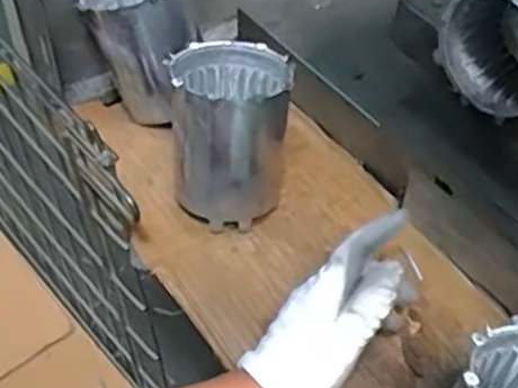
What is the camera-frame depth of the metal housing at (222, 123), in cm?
59.0
